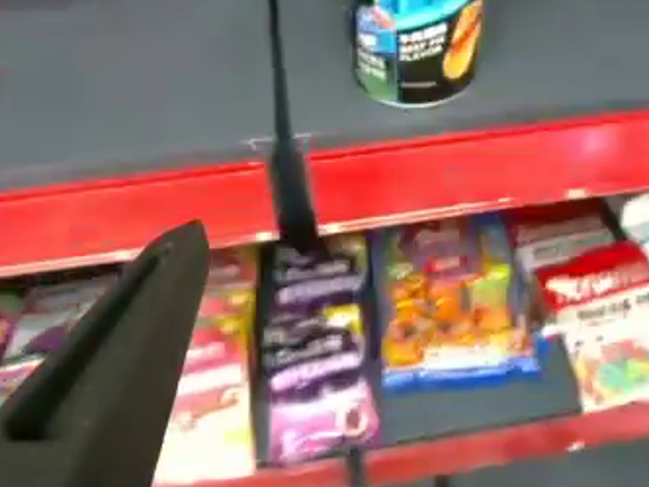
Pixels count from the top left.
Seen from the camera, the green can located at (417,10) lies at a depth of 0.263 m.
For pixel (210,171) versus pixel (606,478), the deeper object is pixel (606,478).
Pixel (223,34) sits 0.357 m from the camera.
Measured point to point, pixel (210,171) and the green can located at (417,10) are 0.113 m apart.
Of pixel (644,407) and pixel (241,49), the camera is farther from pixel (644,407).
